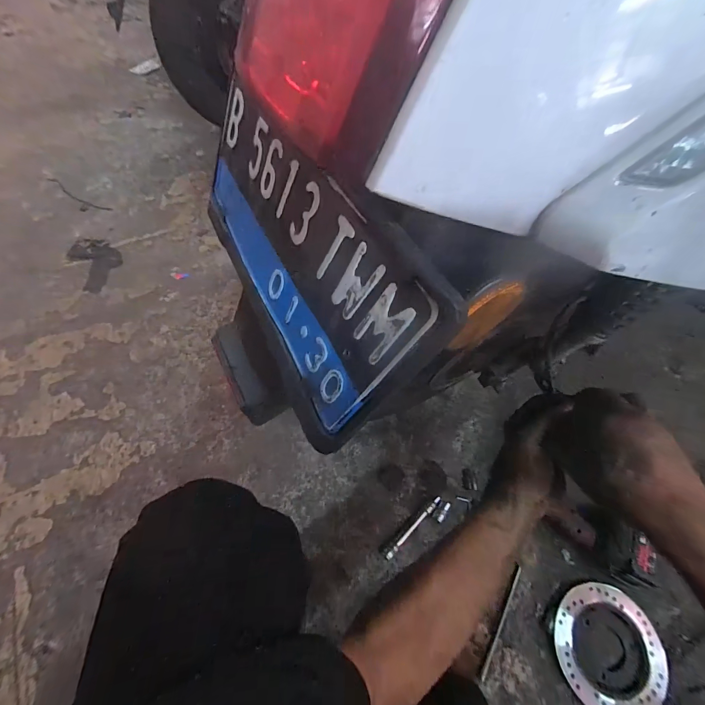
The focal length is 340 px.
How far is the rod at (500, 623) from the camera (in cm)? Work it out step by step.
Edges: (519, 565), (479, 683)
Real size parallel to the image plane ≈ 20.2 cm
Size in pixels = √((519 - 479)² + (683 - 565)²) = 125 px
Depth = focal length × real size / size in pixels = 340 × 20.2 / 125 = 54.9 cm
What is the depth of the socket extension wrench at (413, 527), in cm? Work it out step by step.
Edges: (439, 496), (383, 558)
Real size parallel to the image plane ≈ 15.1 cm
Size in pixels = √((439 - 383)² + (558 - 496)²) = 84 px
Depth = focal length × real size / size in pixels = 340 × 15.1 / 84 = 61.1 cm
